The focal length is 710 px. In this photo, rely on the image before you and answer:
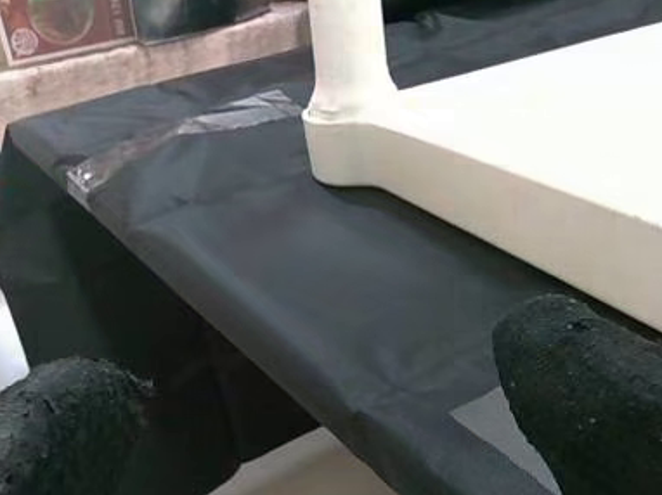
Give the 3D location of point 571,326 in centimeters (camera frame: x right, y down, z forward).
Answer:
(3.1, 1.0, 9.3)

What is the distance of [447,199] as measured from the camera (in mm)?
312

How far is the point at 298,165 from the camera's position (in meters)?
0.41

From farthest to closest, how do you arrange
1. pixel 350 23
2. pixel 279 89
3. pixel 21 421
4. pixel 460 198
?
pixel 279 89, pixel 350 23, pixel 460 198, pixel 21 421

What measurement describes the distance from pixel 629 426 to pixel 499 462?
0.11 meters

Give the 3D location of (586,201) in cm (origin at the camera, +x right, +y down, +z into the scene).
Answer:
(8.3, -1.5, 23.6)

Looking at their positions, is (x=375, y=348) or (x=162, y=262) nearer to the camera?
(x=375, y=348)

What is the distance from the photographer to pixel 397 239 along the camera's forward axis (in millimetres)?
306

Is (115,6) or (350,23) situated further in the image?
(115,6)

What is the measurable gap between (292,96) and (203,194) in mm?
198

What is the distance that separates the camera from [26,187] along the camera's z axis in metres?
0.66

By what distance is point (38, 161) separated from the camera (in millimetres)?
554

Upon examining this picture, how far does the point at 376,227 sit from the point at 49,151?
0.32 meters

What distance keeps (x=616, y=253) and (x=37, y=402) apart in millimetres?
193

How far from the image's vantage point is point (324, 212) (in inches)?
13.58

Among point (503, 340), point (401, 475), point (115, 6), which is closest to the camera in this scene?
point (503, 340)

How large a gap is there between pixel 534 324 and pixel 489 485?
90mm

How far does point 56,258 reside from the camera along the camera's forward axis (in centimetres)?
69.3

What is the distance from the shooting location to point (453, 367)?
0.22 metres

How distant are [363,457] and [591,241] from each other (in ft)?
0.34

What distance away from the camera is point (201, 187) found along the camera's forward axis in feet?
1.31

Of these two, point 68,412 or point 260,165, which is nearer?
point 68,412

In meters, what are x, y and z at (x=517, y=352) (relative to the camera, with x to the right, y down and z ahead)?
(0.026, 0.015, 0.099)
